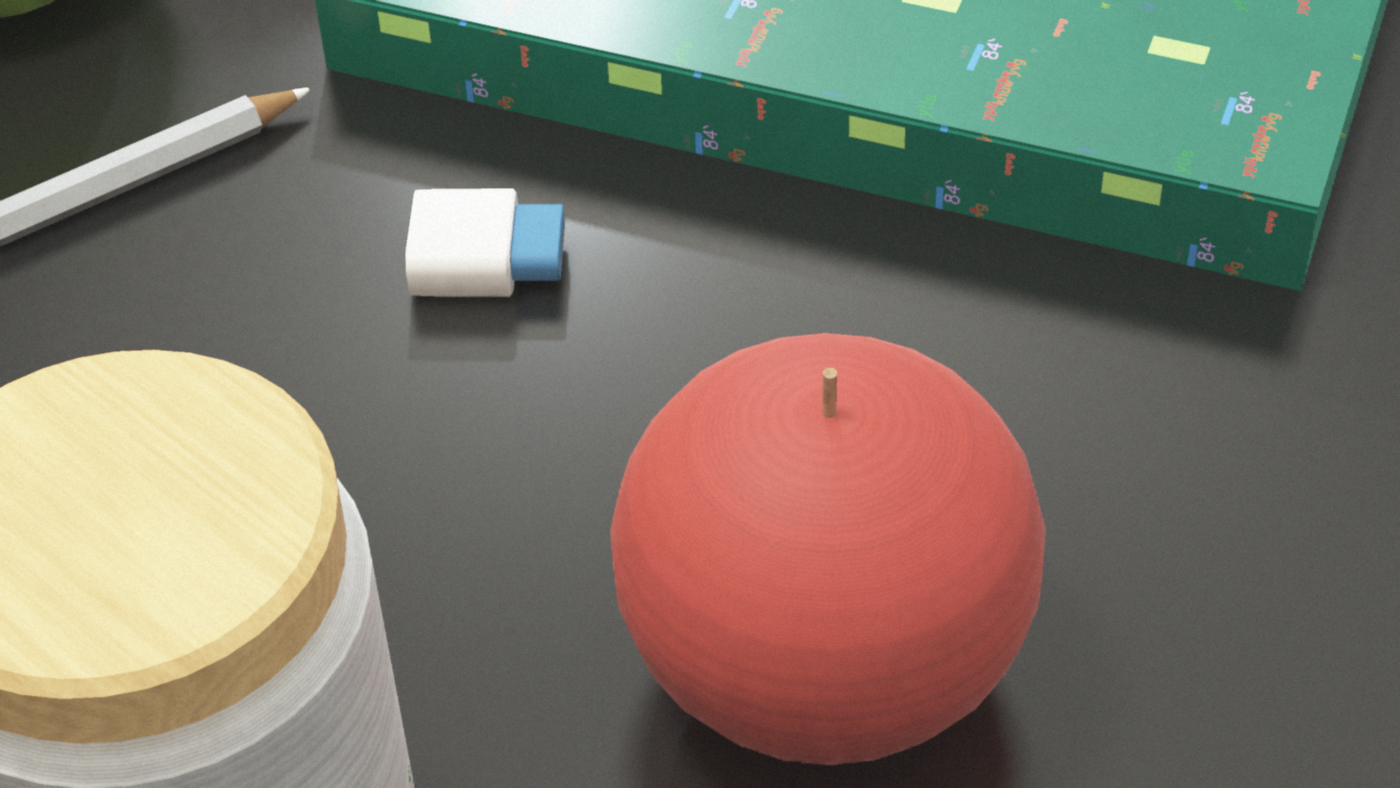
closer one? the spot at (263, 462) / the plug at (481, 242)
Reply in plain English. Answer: Looks like the spot at (263, 462).
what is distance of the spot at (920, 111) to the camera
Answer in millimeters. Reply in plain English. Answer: 583 millimetres or so.
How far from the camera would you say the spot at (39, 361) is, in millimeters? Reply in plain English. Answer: Somewhere near 571 millimetres.
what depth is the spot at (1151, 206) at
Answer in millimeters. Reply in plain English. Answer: Roughly 574 millimetres from the viewpoint.
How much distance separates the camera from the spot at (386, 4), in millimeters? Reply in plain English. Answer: About 615 millimetres.
